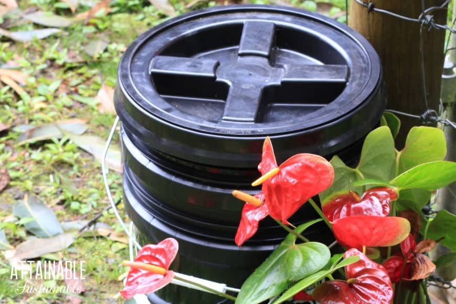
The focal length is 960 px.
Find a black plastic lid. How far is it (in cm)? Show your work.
Position in the image: (249, 85)
Edge pixels: (117, 89), (379, 80)
Size in the image = √((379 − 117)² + (89 − 80)²) = 262 px
True size ≈ 31.2 cm
Distance = focal length × true size / size in the image = 960 × 31.2 / 262 = 114.3 cm
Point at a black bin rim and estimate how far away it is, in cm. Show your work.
Position in the image: (230, 128)
Edge pixels: (119, 80), (379, 72)
Size in the image = √((379 − 119)² + (80 − 72)²) = 260 px
True size ≈ 29.9 cm
Distance = focal length × true size / size in the image = 960 × 29.9 / 260 = 110.4 cm
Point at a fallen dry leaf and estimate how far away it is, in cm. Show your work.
Position in the image: (50, 130)
Edge pixels: (17, 138), (86, 125)
Size in the image = √((86 − 17)² + (138 − 125)²) = 70 px
True size ≈ 13.2 cm
Distance = focal length × true size / size in the image = 960 × 13.2 / 70 = 181.0 cm
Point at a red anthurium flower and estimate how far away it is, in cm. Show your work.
Position in the image: (292, 181)
Edge pixels: (265, 196), (328, 161)
Size in the image = √((328 − 265)² + (196 − 161)²) = 72 px
True size ≈ 7.3 cm
Distance = focal length × true size / size in the image = 960 × 7.3 / 72 = 97.3 cm
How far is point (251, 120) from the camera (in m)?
1.070
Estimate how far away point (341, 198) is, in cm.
104.4
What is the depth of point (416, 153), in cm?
108.4
